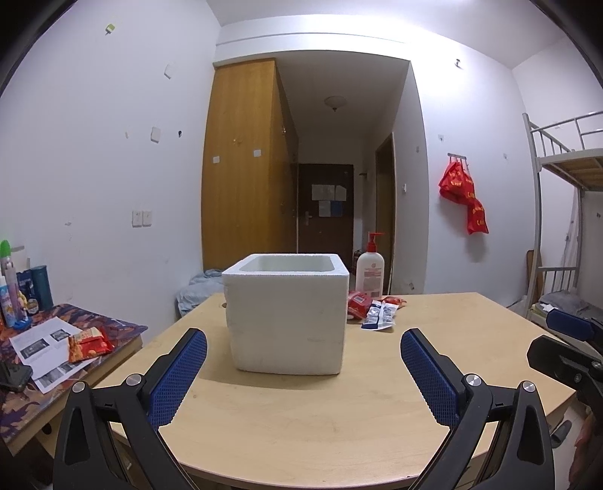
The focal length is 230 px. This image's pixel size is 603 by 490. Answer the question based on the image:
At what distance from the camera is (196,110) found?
145.8cm

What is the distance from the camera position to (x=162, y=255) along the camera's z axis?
129.5cm

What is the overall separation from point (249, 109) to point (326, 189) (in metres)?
2.688

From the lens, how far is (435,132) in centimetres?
147.4

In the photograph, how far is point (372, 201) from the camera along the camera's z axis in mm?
3384

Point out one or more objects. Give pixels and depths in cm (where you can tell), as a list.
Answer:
- side desk (120, 330): 40.2 cm
- red snack bag (88, 343)
- white foam box (286, 316): 31.0 cm
- wooden table (338, 406): 25.8 cm
- bunk bed (580, 226)

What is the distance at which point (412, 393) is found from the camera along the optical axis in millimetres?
264

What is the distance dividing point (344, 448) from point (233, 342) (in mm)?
218

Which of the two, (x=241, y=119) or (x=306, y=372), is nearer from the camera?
(x=306, y=372)

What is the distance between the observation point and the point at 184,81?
3.842 feet

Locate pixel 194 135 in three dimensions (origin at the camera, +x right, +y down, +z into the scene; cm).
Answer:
(-87.3, -103.0, 152.2)

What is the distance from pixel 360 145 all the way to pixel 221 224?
336.9 cm

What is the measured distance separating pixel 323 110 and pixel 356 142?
4.513ft

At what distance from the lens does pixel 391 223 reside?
9.163 feet

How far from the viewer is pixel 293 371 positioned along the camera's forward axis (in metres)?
0.328

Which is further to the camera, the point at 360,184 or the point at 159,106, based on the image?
the point at 360,184

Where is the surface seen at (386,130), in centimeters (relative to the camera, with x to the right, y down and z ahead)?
(104.8, -165.5, 243.7)

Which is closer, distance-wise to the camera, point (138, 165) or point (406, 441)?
point (406, 441)
